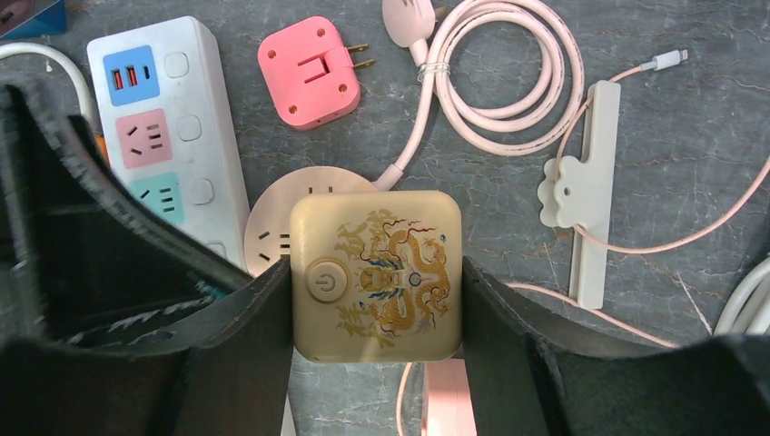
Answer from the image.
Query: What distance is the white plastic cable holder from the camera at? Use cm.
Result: 25.1 centimetres
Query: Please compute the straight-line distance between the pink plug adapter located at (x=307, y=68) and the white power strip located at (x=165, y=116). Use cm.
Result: 9.6 centimetres
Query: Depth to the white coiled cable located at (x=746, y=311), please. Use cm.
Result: 24.8 centimetres
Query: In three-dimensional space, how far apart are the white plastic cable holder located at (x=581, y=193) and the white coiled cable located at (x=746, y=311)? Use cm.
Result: 12.8 centimetres
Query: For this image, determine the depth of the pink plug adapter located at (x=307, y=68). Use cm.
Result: 25.8 centimetres
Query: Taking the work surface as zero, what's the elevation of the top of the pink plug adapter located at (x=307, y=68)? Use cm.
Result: 1.7 centimetres
